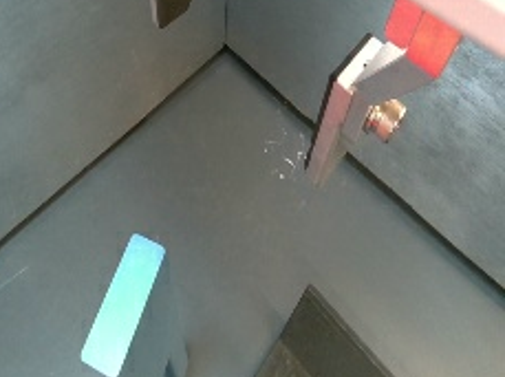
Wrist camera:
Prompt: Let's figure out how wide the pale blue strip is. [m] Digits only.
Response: 0.015

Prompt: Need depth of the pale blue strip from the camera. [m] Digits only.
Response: 0.130

